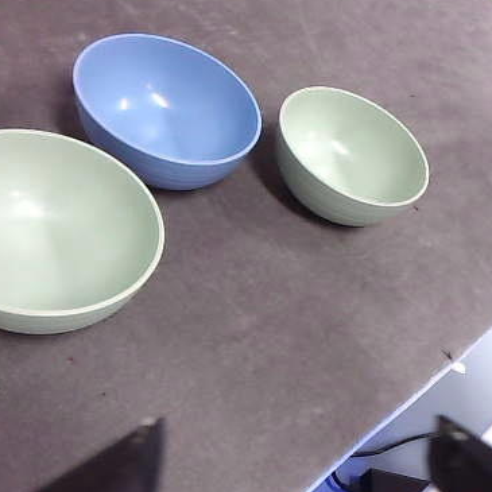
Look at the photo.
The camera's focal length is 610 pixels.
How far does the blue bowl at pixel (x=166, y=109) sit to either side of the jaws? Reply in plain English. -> Close to 4.3 inches left.
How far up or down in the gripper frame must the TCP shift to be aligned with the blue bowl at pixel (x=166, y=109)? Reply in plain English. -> Around 2.1 inches up, I think.
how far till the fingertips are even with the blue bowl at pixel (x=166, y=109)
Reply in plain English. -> 16.6 inches along the approach axis.
